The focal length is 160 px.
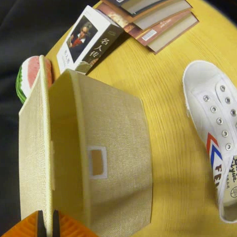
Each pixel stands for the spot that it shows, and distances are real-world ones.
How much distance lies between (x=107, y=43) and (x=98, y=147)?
0.996 ft

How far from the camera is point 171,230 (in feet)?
0.79

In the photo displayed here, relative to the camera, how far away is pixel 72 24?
63.7cm

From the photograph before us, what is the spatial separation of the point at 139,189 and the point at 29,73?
1.735 feet

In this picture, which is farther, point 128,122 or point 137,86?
point 137,86

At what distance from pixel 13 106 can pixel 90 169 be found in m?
1.08

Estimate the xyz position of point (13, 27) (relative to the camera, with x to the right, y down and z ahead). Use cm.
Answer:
(-38.9, -50.3, 53.0)

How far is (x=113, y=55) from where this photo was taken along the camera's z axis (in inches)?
16.21

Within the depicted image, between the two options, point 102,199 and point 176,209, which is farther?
point 176,209

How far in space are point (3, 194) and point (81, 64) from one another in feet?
3.34

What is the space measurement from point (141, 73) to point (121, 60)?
7.5 cm

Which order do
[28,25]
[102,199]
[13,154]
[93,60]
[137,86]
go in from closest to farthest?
[102,199] → [137,86] → [93,60] → [28,25] → [13,154]

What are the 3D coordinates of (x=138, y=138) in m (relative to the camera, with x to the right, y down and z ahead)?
(0.033, 0.036, 0.274)

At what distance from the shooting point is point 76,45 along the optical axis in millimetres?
425

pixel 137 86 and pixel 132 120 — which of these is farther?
pixel 137 86

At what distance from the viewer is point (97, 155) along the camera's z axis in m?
0.18

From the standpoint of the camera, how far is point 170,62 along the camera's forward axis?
1.016 ft

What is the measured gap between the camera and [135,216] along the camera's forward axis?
0.22 m

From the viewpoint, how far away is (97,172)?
0.17 m

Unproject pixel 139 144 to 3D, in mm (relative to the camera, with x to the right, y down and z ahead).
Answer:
(35, 46, 271)

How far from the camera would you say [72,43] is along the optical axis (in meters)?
0.45

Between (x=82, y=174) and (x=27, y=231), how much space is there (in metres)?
0.09

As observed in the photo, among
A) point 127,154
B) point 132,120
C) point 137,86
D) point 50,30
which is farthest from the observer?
point 50,30
